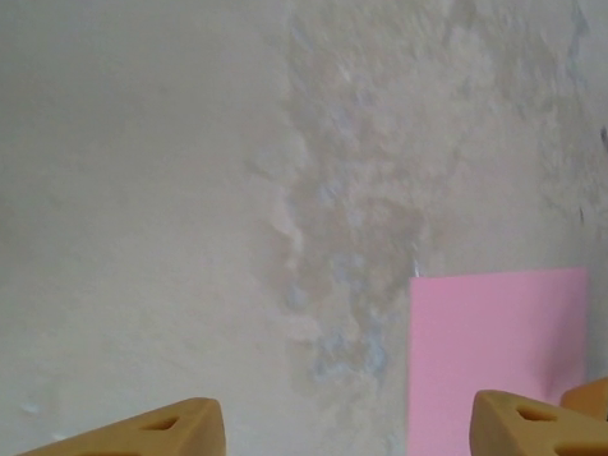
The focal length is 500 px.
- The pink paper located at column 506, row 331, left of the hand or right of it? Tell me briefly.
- That's right.
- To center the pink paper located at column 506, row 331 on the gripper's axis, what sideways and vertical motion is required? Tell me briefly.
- Go 3.7 in right and 4.0 in down.
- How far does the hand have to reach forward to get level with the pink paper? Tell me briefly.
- The pink paper: 6.3 in.
